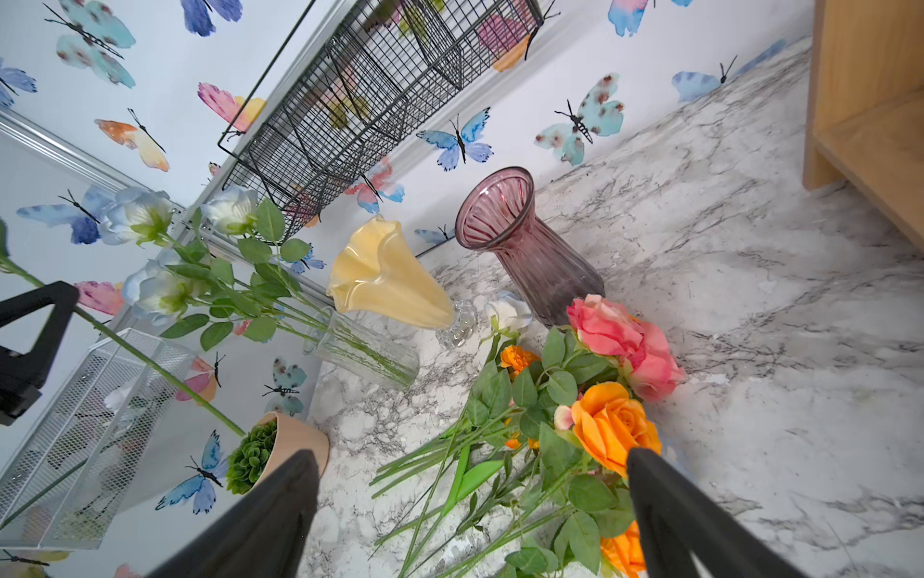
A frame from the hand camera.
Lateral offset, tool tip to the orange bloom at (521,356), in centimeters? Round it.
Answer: 8 centimeters to the right
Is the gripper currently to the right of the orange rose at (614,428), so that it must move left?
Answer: no
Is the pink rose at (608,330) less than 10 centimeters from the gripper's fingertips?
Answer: no
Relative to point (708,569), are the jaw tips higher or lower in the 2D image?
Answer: higher
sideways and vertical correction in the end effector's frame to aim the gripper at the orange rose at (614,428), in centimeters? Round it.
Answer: 12 centimeters to the right / 13 centimeters down
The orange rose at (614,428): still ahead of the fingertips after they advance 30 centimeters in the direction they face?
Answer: no
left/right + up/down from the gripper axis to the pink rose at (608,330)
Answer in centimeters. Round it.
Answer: 14 centimeters to the right / 10 centimeters down
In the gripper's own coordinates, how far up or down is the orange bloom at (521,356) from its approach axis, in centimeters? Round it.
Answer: 19 centimeters down
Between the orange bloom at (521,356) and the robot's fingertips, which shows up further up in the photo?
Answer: the orange bloom at (521,356)
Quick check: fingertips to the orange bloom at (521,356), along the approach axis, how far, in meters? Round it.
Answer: 0.30 meters
